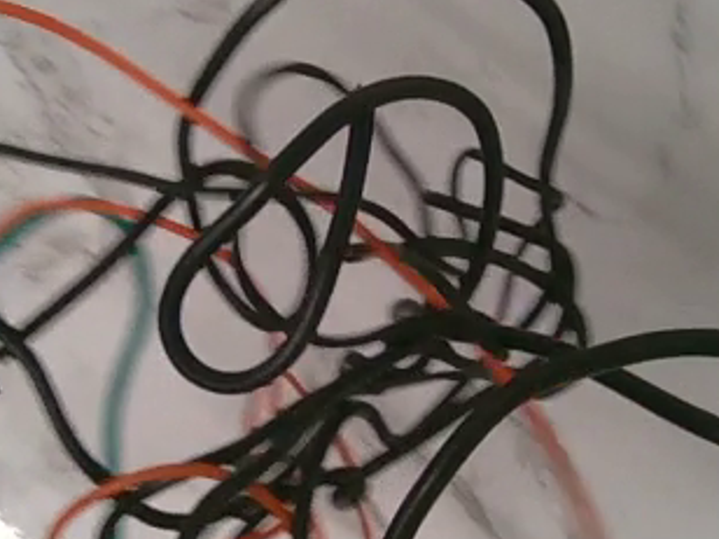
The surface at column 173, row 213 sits 23.0 centimetres from the camera.
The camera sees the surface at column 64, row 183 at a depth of 23.4 centimetres.
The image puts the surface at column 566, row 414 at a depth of 21.8 centimetres.
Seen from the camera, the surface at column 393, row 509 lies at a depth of 21.8 centimetres.
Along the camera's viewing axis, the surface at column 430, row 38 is 23.0 centimetres out.
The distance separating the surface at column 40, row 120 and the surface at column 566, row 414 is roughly 15.1 centimetres.
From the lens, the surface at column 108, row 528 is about 22.0 centimetres away.
